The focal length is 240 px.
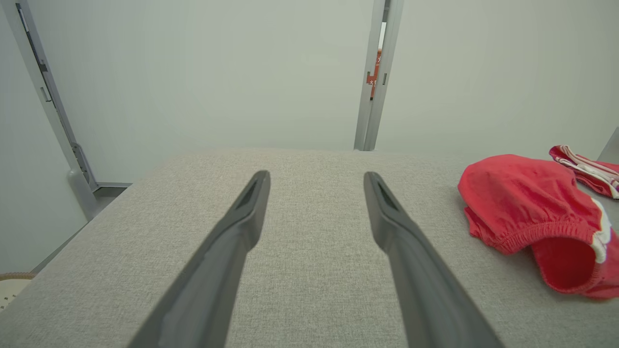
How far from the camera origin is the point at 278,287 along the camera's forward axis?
0.738ft

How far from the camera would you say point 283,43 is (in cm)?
67.8

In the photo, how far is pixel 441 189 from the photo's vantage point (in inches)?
14.83

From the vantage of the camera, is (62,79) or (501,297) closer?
(501,297)

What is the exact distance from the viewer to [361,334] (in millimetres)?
195

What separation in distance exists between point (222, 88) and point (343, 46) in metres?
0.39

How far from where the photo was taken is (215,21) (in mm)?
643

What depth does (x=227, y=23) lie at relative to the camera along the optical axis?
0.65 metres

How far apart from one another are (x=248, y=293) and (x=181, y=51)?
28.20 inches

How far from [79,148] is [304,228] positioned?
0.96 metres

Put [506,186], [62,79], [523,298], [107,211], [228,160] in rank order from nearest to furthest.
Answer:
[523,298] < [506,186] < [107,211] < [228,160] < [62,79]

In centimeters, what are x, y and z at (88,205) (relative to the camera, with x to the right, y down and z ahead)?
(-63.9, 11.5, 65.6)

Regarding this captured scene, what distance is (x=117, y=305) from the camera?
20.5cm

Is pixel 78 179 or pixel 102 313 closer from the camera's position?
pixel 102 313

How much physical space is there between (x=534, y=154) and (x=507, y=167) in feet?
2.80

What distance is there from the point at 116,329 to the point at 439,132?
92.7 cm

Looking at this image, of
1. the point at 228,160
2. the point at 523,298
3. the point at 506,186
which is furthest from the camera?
the point at 228,160

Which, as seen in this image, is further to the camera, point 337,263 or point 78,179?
point 78,179

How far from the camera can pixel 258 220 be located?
87 millimetres

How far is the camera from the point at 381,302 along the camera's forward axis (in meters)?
0.22

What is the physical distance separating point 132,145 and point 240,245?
948mm

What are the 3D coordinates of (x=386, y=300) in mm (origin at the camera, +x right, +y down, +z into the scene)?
(72, 127, 219)

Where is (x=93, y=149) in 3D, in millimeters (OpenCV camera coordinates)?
(-764, -59, 806)
